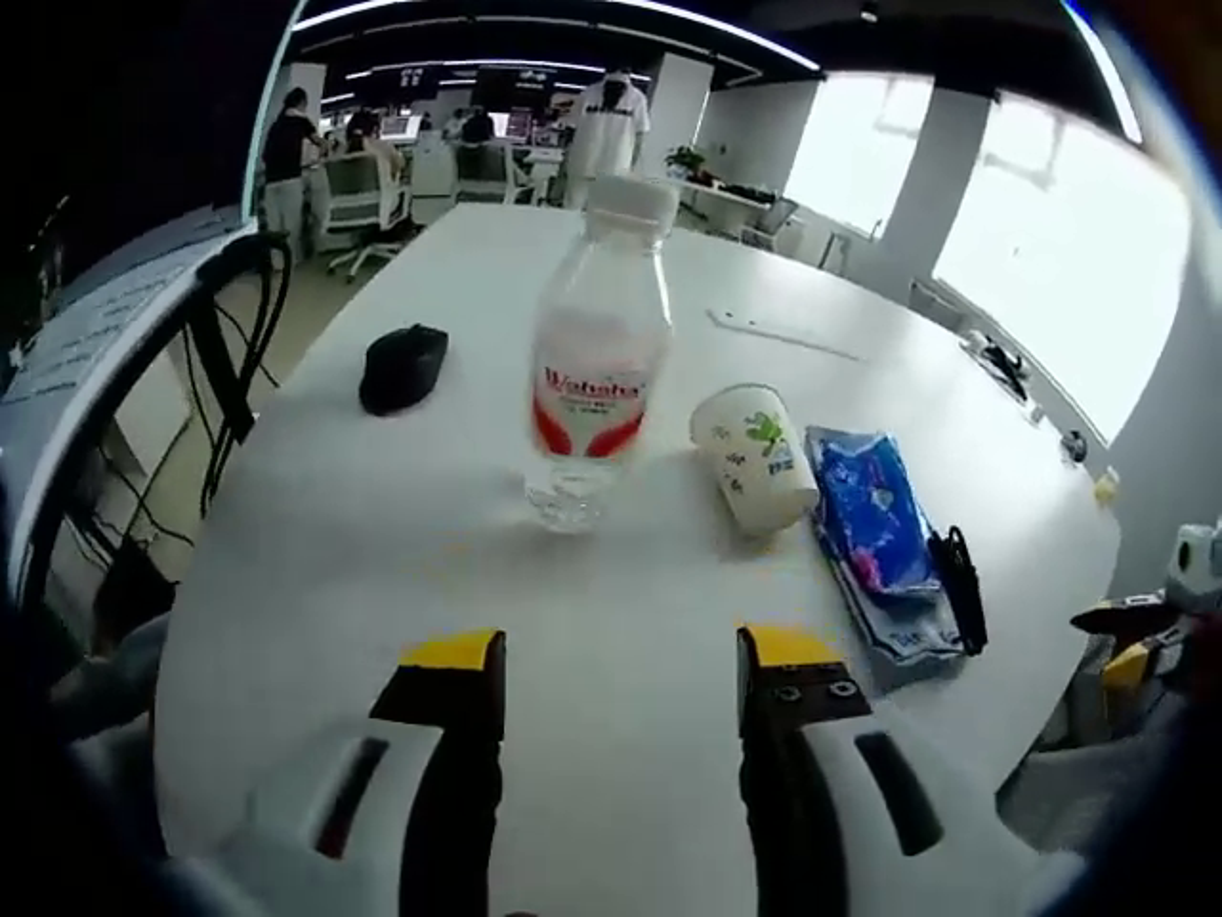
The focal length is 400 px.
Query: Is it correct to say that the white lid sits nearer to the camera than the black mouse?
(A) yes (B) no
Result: (A) yes
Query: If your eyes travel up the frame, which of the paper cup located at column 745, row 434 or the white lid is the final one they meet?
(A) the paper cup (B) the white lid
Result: (B) the white lid
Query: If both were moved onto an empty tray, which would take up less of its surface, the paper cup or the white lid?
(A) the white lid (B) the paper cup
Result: (A) the white lid
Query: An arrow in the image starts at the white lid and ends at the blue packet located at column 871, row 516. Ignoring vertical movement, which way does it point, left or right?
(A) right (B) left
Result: (A) right
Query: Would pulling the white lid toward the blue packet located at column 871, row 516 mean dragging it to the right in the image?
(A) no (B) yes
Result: (B) yes
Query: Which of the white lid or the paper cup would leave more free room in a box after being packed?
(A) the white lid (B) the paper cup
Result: (A) the white lid
